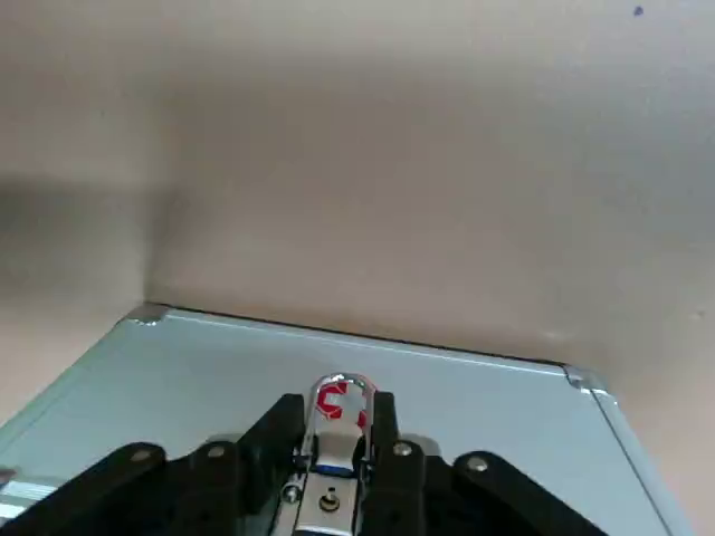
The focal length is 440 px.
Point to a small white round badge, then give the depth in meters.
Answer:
(337,400), 0.168 meters

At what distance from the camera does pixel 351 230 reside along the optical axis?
20.6 cm

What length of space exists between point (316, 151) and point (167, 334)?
11.2 centimetres

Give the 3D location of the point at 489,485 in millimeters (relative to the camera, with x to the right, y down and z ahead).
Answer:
(28, 46, 94)

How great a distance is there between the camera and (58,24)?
0.592 feet

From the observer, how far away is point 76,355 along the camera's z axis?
0.260 m

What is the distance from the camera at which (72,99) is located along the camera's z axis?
0.194m

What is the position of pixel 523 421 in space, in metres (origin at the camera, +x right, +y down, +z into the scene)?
(0.068, 0.061, 0.178)

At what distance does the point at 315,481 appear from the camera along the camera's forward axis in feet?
0.422

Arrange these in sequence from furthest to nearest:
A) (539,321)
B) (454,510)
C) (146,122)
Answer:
1. (539,321)
2. (146,122)
3. (454,510)

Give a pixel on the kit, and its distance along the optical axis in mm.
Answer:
(482, 391), 194 mm

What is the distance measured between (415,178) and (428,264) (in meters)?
0.042

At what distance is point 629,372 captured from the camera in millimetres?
223

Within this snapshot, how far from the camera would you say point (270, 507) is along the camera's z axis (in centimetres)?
11.6

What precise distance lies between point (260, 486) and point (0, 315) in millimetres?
240

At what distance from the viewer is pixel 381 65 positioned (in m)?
0.174

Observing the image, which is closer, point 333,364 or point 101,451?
point 101,451

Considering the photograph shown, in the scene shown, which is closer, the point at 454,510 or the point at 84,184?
the point at 454,510

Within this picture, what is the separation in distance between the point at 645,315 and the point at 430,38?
163 millimetres
